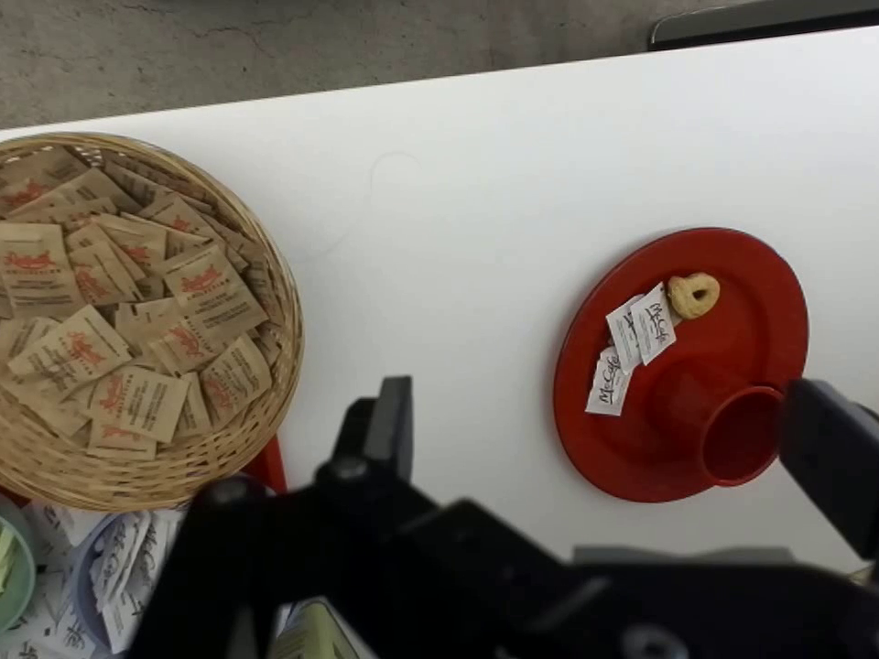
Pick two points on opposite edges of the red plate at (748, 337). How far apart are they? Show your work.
Physical size ≈ 26.0 cm
Opposite edges: (581, 472), (767, 246)
Size in pixels = √((767 - 581)² + (472 - 246)²) = 293 px
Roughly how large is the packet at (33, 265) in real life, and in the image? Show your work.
Physical size ≈ 6.2 cm
Opposite edges: (20, 224), (50, 316)
Size in pixels = √((50 - 20)² + (316 - 224)²) = 97 px
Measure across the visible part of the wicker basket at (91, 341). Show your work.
Physical size ≈ 24.7 cm
Opposite edges: (91, 134), (91, 508)
Size in pixels = 508 - 134 = 374 px
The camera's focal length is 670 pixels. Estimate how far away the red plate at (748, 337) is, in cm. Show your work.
Distance = focal length × physical size / size in pixels = 670 × 26.0 / 293 = 59.5 cm
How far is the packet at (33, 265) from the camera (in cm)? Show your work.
Distance = focal length × physical size / size in pixels = 670 × 6.2 / 97 = 42.8 cm
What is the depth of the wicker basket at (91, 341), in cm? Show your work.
Distance = focal length × physical size / size in pixels = 670 × 24.7 / 374 = 44.2 cm
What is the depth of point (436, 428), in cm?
57.0
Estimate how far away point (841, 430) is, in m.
0.14
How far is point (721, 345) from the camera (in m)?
0.62
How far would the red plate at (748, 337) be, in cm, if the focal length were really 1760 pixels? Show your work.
Distance = focal length × physical size / size in pixels = 1760 × 26.0 / 293 = 156.2 cm
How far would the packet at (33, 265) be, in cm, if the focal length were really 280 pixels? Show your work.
Distance = focal length × physical size / size in pixels = 280 × 6.2 / 97 = 17.9 cm
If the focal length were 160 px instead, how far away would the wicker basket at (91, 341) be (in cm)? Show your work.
Distance = focal length × physical size / size in pixels = 160 × 24.7 / 374 = 10.6 cm
